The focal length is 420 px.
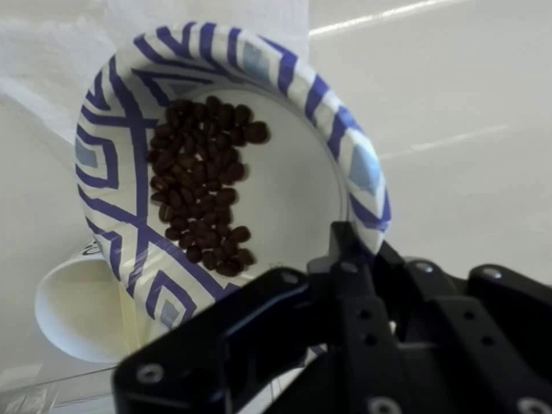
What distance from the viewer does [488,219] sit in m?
0.418

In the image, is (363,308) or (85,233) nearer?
(363,308)

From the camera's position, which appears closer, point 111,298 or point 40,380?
point 111,298

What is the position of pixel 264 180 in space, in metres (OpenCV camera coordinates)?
(-0.005, -0.012, 0.191)

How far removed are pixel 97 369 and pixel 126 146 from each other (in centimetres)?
34.0

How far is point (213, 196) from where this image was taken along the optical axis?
0.201 metres

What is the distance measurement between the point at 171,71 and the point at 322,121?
6.7cm

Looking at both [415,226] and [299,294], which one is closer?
[299,294]

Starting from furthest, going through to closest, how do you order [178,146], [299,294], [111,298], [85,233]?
[85,233] → [111,298] → [178,146] → [299,294]

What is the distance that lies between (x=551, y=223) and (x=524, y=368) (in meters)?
0.417

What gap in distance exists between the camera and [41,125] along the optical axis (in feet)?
1.105

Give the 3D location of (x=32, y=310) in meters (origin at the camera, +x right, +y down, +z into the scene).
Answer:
(-0.233, 0.100, 0.405)

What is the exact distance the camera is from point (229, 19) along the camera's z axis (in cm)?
32.1

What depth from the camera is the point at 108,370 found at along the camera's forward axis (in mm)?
440

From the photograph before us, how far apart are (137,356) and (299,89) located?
8.9 cm

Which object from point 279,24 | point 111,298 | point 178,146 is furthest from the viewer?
point 111,298

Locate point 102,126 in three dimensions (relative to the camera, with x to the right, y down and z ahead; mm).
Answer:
(-74, -35, 181)

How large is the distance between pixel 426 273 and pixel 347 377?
6.1cm

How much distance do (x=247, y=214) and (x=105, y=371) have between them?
336mm

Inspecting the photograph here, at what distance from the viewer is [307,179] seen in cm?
18.1

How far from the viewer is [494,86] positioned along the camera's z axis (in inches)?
14.31

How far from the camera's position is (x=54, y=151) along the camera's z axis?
34.6 centimetres

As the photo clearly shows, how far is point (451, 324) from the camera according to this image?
0.096 metres
